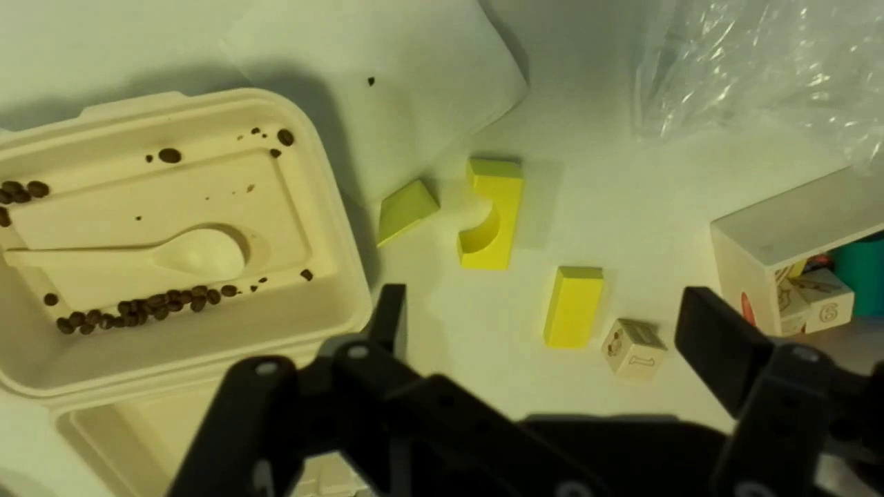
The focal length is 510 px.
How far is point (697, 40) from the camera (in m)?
0.283
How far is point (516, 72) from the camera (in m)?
0.285
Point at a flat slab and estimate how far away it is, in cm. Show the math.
Pixel: (574, 310)
Opposite edges: (549, 302), (598, 312)
Span in pixels = sqrt((598 - 549)^2 + (312 - 302)^2) = 50 px
Real span ≈ 3.5 cm
Distance = focal length * real span / span in pixels = 510 * 3.5 / 50 = 35.7 cm
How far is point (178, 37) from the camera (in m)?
0.266
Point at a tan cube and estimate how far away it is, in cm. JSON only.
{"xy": [636, 348], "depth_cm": 35.5}
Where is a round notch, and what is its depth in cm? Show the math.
Pixel: (507, 215)
Opposite edges: (484, 269), (497, 159)
Span in pixels = sqrt((497 - 484)^2 + (269 - 159)^2) = 111 px
Real span ≈ 6.8 cm
Distance = focal length * real span / span in pixels = 510 * 6.8 / 111 = 31.2 cm
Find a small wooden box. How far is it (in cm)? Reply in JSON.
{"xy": [746, 276], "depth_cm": 32.1}
